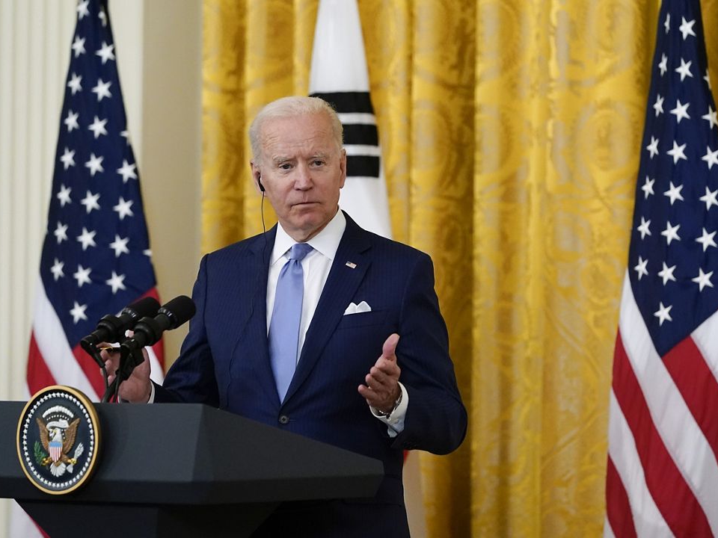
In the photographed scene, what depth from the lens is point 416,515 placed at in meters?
7.16

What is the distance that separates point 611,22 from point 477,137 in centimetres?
72

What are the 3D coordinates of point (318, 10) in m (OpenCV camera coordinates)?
(-0.16, -1.02, 8.13)

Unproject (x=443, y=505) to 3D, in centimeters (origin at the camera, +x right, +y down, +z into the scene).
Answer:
(33, 92, 798)

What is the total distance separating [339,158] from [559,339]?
110 inches

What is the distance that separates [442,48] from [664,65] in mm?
1392

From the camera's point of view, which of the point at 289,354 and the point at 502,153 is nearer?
the point at 289,354

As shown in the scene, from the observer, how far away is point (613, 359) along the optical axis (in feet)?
22.7

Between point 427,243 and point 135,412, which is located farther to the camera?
point 427,243

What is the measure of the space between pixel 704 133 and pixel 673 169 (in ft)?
0.54

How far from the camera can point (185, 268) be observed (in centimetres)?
853

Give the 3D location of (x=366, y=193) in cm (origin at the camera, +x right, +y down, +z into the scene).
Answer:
(3, -28, 758)

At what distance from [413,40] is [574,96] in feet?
2.74

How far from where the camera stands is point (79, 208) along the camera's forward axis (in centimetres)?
780

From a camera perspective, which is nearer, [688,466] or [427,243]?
[688,466]

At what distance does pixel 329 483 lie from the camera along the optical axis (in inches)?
143

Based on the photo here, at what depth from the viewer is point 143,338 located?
12.6 feet

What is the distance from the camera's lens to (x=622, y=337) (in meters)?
6.76

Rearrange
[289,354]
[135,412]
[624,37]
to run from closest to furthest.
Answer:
[135,412] < [289,354] < [624,37]

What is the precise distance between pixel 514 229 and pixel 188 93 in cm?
159

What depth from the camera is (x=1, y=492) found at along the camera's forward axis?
348 cm

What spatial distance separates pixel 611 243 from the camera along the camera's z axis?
7.58 m

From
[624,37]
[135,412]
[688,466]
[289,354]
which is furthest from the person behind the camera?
[624,37]
